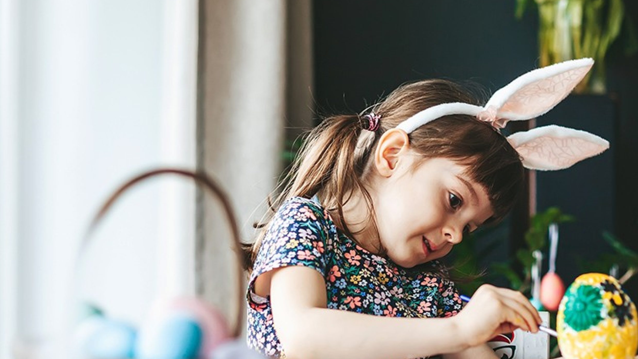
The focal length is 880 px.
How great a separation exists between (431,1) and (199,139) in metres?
0.81

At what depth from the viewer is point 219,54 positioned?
223 centimetres

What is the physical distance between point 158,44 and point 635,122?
1378mm

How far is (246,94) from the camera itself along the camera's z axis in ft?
7.25

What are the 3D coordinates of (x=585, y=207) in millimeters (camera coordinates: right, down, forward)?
(693, 74, 2241)

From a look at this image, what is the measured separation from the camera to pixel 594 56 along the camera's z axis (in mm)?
2219

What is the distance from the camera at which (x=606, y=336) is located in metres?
0.89

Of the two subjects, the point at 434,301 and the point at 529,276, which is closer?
the point at 434,301

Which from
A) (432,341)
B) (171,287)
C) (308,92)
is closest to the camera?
(432,341)

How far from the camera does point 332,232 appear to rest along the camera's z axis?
3.90 ft

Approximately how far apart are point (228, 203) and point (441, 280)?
2.38 ft

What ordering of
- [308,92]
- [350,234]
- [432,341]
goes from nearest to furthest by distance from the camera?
1. [432,341]
2. [350,234]
3. [308,92]

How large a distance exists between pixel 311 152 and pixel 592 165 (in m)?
1.16

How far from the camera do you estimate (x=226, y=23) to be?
225 centimetres

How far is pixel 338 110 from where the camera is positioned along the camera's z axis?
2486 mm

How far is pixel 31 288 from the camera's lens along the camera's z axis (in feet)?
1.88

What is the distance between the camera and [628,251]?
2.14 metres

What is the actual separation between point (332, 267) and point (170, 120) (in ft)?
3.51

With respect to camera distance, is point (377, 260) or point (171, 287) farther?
point (171, 287)

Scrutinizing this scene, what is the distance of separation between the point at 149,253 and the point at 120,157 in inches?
17.7

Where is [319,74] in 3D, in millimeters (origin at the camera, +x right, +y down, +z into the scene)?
(0, -300, 2496)

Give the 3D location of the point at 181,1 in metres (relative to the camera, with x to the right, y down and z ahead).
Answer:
(-0.34, -0.44, 2.17)

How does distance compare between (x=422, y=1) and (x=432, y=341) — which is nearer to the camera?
(x=432, y=341)
